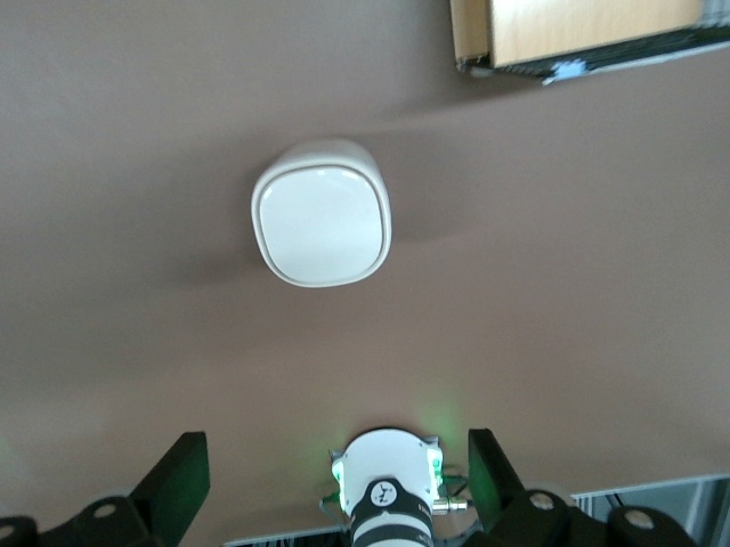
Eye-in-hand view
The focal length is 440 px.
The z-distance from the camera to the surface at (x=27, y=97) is 50 centimetres.
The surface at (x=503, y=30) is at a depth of 33 centimetres.
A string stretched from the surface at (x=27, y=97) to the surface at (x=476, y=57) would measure 50 centimetres.
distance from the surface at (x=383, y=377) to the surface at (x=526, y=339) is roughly 22 centimetres
